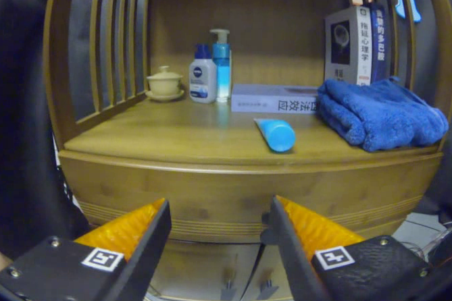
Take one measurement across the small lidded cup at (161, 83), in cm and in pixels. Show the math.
Actual size: about 7.5 cm
Edges: (148, 83), (182, 83)
Apparent size = 182 - 148 = 34 px
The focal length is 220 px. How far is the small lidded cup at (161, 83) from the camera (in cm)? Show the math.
Depth = focal length * actual size / apparent size = 220 * 7.5 / 34 = 48.5 cm
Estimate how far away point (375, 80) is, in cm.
36.2
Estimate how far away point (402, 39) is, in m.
0.291
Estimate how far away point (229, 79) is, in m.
0.495
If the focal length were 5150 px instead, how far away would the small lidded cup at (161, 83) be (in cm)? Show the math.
Depth = focal length * actual size / apparent size = 5150 * 7.5 / 34 = 1136.0 cm
